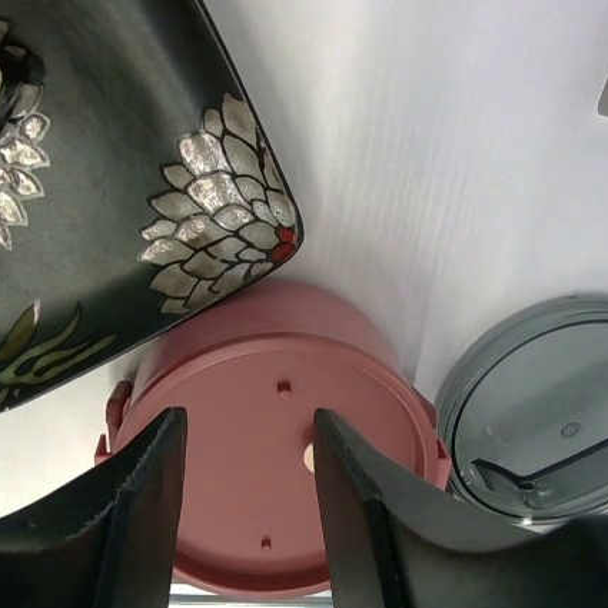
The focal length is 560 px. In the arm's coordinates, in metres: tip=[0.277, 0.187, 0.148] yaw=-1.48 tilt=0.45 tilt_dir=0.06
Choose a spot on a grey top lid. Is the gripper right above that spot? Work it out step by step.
Grey top lid: pixel (571, 408)
Spot straight below the gripper: (247, 288)
Error right in the picture ≈ 0.177 m
Error up in the picture ≈ -0.078 m
Picture right, in the arm's axes = (cos(yaw), sin(yaw)) = (cos(-1.48), sin(-1.48)) = (0.091, -0.996)
Picture up, in the arm's axes = (-sin(yaw), cos(yaw)) = (0.996, 0.091)
Move = error right × picture right + error up × picture up = 0.177 × (0.091, -0.996) + (-0.078) × (0.996, 0.091) = (-0.062, -0.183) m
Goal = tip + move = (0.277, 0.187) + (-0.062, -0.183) = (0.215, 0.004) m
Distance to move = √((-0.062)² + (-0.183)²) = 0.193 m
Lined up (within 0.02 m)? 0.193 ≥ 0.02, so no
